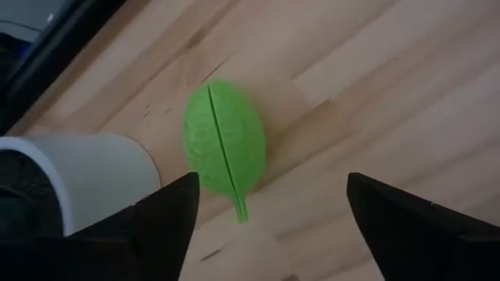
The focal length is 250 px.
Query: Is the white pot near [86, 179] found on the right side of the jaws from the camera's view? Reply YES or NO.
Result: NO
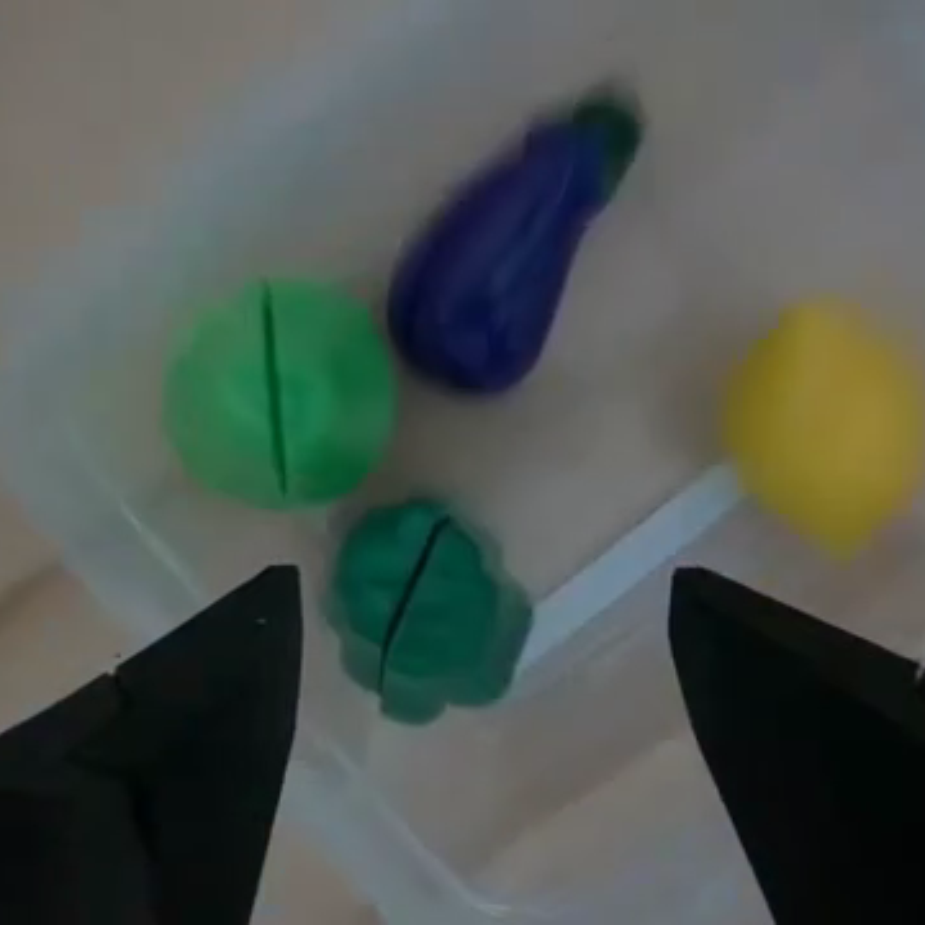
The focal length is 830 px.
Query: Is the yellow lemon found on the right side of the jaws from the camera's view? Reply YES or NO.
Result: YES
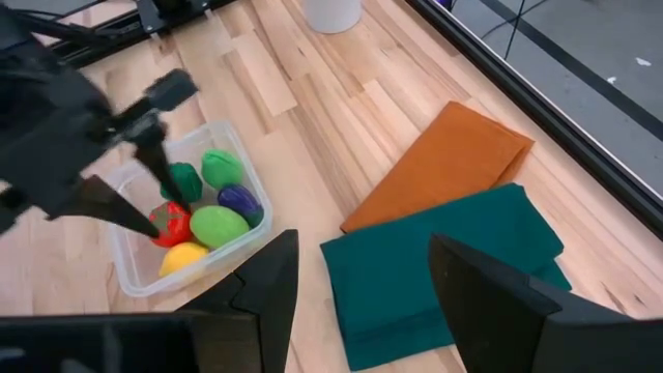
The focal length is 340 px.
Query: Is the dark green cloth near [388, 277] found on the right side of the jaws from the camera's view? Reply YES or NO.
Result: YES
